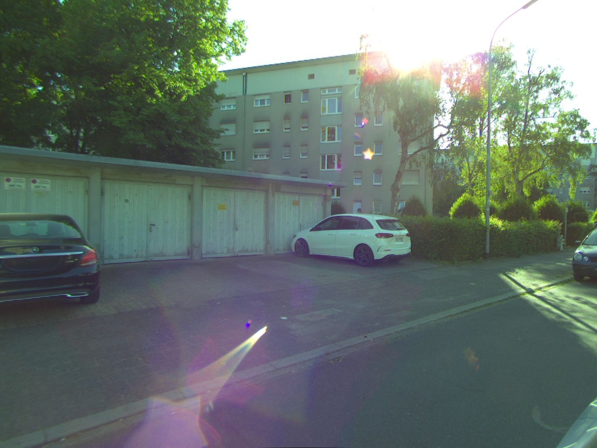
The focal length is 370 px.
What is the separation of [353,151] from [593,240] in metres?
25.6

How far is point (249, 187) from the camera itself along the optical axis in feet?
42.8

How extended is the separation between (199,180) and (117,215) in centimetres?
255

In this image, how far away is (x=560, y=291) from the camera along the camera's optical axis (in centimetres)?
808

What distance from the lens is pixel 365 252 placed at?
1095 centimetres

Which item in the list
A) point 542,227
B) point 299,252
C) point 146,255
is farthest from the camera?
point 542,227

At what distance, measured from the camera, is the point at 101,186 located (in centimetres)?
1015

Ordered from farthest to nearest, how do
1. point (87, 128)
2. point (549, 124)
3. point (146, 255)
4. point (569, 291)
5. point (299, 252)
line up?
1. point (549, 124)
2. point (87, 128)
3. point (299, 252)
4. point (146, 255)
5. point (569, 291)

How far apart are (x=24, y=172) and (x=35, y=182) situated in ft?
1.01

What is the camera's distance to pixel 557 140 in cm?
3113

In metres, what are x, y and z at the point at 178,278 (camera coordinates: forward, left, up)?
(8.67, 2.78, -1.22)

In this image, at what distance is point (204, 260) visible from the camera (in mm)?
11294

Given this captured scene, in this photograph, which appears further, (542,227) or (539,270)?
(542,227)

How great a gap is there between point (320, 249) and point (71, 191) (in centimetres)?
736

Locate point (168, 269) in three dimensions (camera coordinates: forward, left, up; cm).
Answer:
(968, 338, -114)

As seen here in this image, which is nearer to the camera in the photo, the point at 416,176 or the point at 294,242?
the point at 294,242

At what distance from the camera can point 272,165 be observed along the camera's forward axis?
124ft

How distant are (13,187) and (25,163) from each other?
60cm

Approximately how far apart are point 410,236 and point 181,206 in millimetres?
7148

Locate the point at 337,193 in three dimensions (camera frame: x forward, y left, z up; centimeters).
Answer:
(3588, -379, 282)

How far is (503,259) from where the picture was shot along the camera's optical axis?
13.3 meters

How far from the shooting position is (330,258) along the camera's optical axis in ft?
41.0

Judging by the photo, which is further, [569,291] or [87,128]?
[87,128]
